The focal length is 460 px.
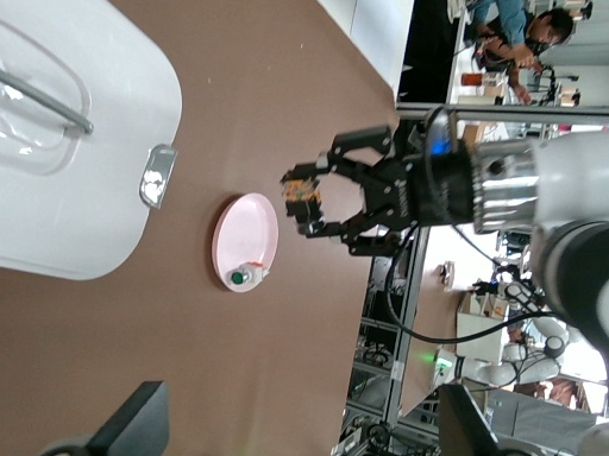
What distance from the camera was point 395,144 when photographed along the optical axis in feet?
1.695

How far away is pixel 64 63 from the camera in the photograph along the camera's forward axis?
38.2cm

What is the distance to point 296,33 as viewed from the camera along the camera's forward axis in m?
0.918

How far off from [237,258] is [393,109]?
2.640 feet

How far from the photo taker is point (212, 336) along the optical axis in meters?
0.830

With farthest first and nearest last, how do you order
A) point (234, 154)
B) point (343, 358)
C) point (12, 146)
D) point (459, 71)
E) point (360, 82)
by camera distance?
point (459, 71)
point (343, 358)
point (360, 82)
point (234, 154)
point (12, 146)

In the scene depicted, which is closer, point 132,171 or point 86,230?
point 86,230

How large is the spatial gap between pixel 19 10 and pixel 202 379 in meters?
0.640

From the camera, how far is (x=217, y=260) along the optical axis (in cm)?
79.2

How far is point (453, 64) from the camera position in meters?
2.035

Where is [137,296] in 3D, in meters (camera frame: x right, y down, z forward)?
(-0.238, 0.098, 0.672)

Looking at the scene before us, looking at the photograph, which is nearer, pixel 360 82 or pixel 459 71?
pixel 360 82

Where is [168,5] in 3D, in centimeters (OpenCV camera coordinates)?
(-18.5, -30.5, 64.2)

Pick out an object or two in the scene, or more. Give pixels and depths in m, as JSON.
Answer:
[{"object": "switch", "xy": [297, 189], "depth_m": 0.559}, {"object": "box", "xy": [55, 182], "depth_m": 0.388}, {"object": "pink plate", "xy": [246, 235], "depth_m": 0.863}, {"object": "green cap", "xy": [238, 278], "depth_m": 0.839}]

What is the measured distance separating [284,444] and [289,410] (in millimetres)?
86

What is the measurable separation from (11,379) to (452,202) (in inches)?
20.64

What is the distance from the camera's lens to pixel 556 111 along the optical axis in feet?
3.856

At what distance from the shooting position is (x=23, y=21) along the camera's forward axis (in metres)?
0.351
